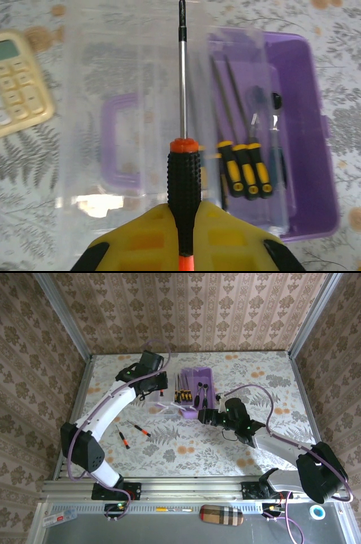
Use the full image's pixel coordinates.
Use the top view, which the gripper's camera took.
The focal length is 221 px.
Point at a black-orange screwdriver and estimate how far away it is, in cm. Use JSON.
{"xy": [183, 175], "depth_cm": 8.4}
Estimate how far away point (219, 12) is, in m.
0.37
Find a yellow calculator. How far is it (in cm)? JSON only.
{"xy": [19, 85], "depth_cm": 26.5}
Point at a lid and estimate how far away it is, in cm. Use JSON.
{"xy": [113, 85], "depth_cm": 31.1}
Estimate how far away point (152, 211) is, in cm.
8.3
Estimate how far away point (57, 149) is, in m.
0.28
